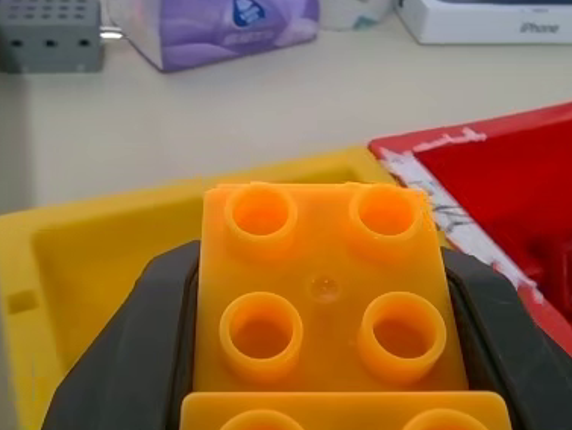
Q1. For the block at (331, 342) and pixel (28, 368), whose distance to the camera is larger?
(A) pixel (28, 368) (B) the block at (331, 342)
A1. A

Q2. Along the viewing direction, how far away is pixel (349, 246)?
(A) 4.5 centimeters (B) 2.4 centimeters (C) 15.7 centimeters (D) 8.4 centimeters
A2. D

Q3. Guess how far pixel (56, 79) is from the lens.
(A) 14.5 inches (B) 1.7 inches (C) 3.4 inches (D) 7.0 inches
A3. A

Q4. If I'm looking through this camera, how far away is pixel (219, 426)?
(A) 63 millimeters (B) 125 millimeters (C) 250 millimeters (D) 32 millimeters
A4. A

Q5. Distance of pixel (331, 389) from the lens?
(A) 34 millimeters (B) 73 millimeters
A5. B

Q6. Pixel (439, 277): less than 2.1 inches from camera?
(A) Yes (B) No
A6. B

